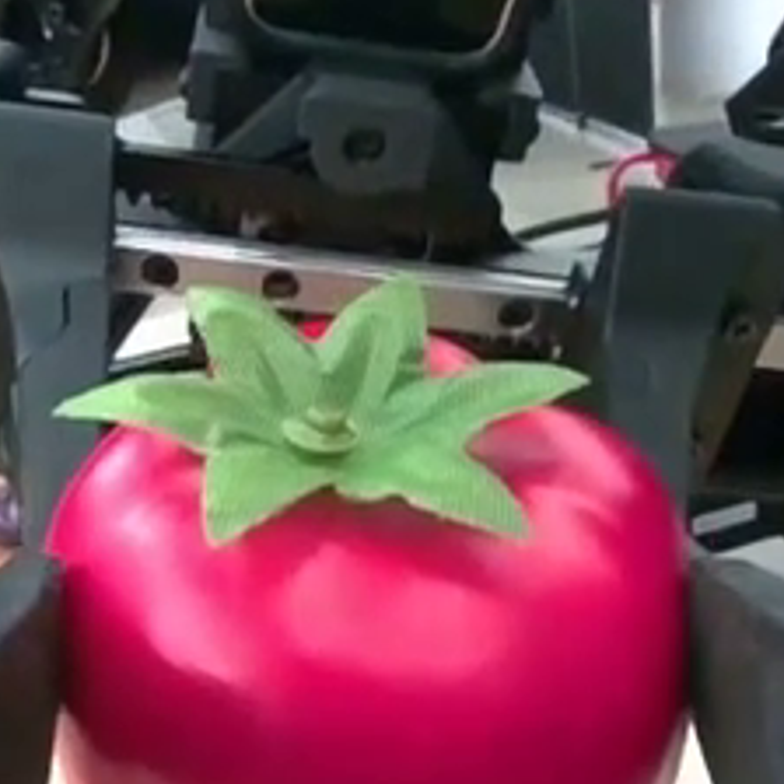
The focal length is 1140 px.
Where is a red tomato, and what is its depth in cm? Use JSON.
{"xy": [376, 719], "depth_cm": 9.1}
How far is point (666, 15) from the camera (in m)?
3.77
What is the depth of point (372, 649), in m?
0.09
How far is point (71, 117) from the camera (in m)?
0.16
